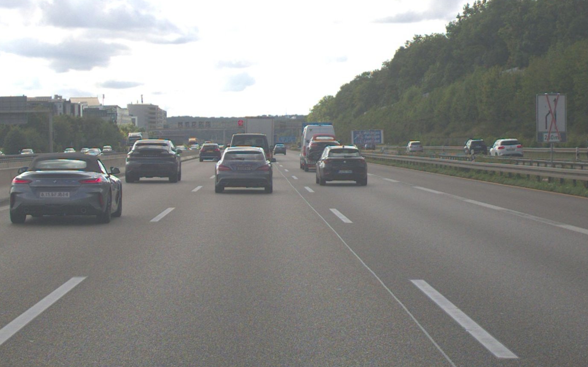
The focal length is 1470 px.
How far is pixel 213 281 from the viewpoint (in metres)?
16.1

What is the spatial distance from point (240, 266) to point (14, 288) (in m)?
3.72

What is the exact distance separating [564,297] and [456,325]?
255cm

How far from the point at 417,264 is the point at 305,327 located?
21.1 ft

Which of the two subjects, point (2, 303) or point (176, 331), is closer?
point (176, 331)

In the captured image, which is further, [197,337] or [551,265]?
[551,265]

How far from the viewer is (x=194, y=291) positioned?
15017mm

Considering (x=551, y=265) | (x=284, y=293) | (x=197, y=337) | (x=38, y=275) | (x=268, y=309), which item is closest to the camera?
(x=197, y=337)

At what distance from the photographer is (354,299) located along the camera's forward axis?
14386mm

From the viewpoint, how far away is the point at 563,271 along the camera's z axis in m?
17.7

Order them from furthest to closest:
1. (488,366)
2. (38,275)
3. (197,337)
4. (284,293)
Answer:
1. (38,275)
2. (284,293)
3. (197,337)
4. (488,366)

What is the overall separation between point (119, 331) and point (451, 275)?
6.23 meters

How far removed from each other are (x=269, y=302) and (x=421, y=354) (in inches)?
144

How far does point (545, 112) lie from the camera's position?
201ft

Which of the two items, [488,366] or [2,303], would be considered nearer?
[488,366]

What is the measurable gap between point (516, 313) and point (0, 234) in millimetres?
12655

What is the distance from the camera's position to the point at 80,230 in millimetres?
25228

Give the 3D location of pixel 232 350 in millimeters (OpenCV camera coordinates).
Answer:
(-451, 1217, 10806)

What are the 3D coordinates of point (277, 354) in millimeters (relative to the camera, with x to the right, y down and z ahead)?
(-119, 1235, 10667)

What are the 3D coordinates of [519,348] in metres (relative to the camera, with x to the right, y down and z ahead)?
(1.67, 1.22, 10.94)

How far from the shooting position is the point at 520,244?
22.2 m

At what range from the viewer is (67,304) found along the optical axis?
1379cm

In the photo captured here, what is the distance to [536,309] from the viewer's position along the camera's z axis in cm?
1371
